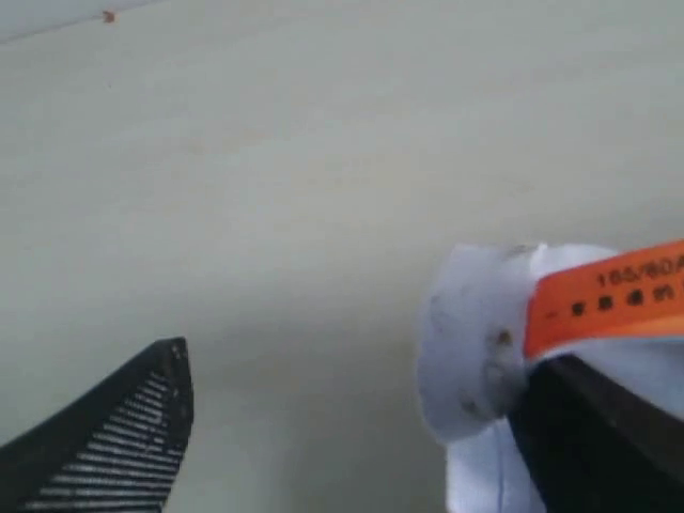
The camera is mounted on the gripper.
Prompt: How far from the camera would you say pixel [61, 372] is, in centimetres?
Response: Around 23.8 centimetres

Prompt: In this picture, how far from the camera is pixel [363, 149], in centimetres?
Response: Around 23.8 centimetres

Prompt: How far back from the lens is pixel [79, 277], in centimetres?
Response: Around 25.2 centimetres

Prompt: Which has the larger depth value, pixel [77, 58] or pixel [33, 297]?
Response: Pixel [77, 58]

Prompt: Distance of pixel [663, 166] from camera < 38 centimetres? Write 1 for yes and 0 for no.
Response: 1

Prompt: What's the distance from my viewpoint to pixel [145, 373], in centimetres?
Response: Around 9.8 centimetres

